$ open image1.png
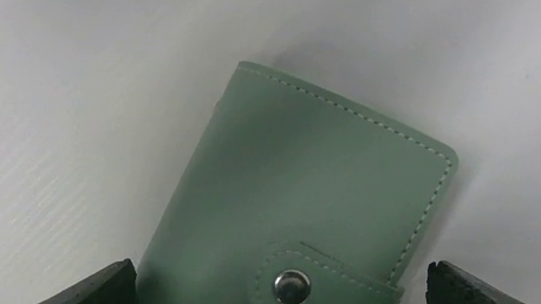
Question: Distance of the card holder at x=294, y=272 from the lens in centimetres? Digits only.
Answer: 13.2

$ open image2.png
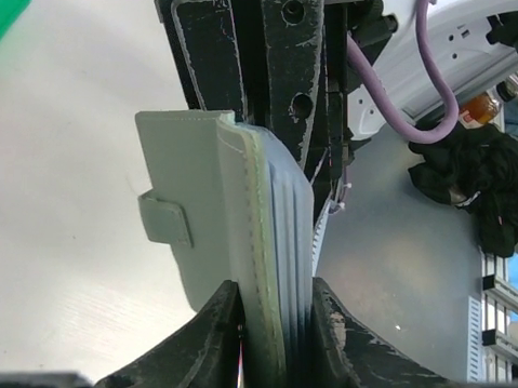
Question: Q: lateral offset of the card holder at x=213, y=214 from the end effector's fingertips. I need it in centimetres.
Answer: left: 2.0

